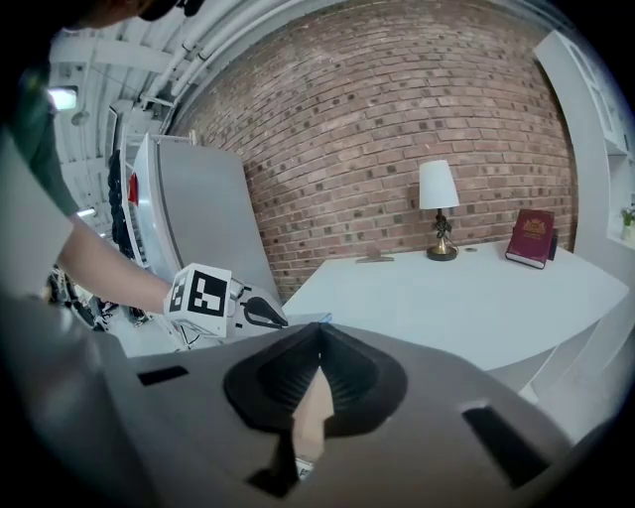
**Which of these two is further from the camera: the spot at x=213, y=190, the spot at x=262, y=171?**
The spot at x=262, y=171

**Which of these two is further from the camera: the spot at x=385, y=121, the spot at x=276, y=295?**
The spot at x=276, y=295

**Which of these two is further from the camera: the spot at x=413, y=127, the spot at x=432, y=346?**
The spot at x=413, y=127

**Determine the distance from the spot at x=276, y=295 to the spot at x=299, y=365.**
98.6 centimeters

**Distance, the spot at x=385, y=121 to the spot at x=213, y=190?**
88.8 centimeters

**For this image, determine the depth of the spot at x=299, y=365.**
7.2 centimeters

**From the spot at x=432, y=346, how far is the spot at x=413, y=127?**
82.4 centimeters

